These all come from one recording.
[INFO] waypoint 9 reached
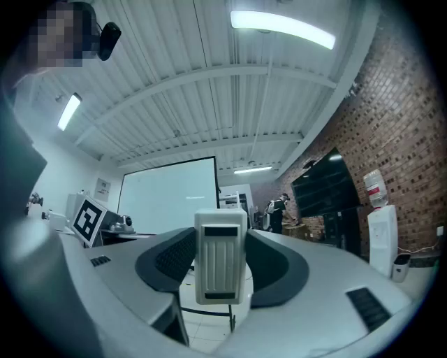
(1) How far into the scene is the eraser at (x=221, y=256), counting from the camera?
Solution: about 9 cm
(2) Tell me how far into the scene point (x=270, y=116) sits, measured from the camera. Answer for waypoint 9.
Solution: about 172 cm
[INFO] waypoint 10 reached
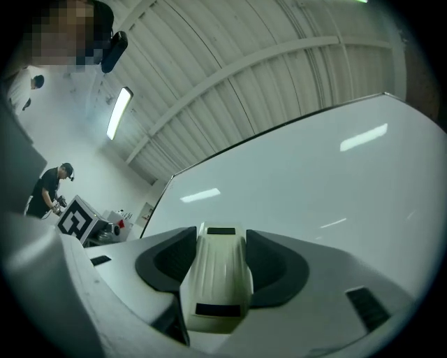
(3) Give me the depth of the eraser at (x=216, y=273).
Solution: about 7 cm
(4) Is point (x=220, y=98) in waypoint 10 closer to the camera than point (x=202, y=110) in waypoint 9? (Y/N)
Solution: Y
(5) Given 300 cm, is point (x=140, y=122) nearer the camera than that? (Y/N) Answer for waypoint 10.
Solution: Y
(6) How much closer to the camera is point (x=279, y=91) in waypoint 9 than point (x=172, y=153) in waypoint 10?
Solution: 66 cm
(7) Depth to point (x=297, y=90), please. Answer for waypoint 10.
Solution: about 92 cm
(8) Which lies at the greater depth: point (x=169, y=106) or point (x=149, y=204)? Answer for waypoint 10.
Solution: point (x=149, y=204)
